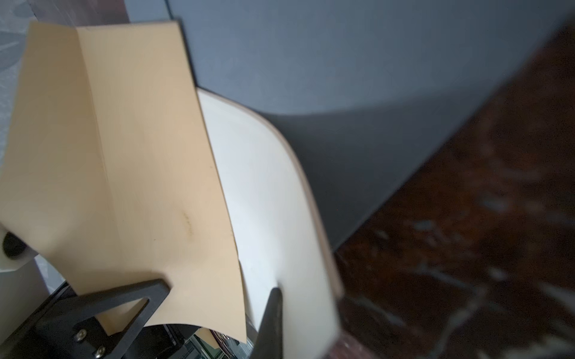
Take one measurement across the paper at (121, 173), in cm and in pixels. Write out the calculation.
Real span ≈ 17.9 cm
Endpoints: (121, 25), (122, 284)
Apparent span = sqrt((122 - 121)^2 + (284 - 25)^2) = 259 px
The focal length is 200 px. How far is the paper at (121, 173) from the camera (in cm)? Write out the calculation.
Depth = focal length * real span / apparent span = 200 * 17.9 / 259 = 13.8 cm
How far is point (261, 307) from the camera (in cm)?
12.9
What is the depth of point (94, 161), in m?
0.138
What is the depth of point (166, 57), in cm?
8.4
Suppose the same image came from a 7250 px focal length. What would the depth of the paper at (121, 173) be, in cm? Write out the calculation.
Depth = focal length * real span / apparent span = 7250 * 17.9 / 259 = 501.1 cm
